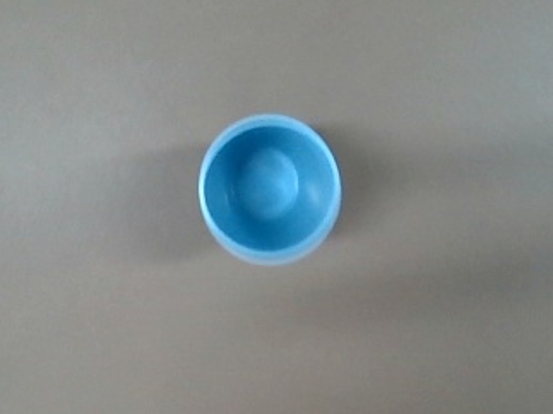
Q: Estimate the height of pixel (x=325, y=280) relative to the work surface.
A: 0.0 centimetres
